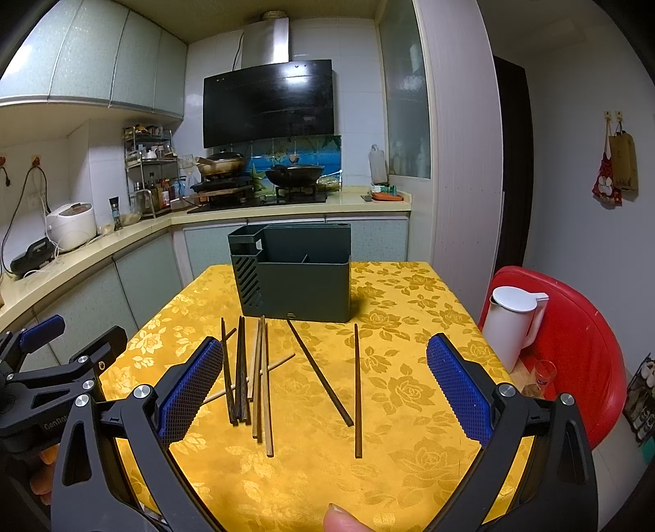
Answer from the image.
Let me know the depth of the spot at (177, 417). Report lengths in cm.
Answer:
6.2 cm
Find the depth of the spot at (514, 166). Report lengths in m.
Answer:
1.440 m
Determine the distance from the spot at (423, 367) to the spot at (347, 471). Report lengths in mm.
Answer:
189 mm
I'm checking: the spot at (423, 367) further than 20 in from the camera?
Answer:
no
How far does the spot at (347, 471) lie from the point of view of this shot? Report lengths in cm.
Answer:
18.9 cm
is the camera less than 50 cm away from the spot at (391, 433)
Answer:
yes
